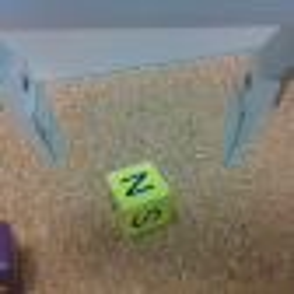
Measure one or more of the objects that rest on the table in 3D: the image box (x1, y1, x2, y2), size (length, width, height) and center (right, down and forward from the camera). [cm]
yellow-green letter cube: [105, 161, 172, 238], [3.7, 3.4, 3.5], [-0.7, 3.9, 26.3] cm

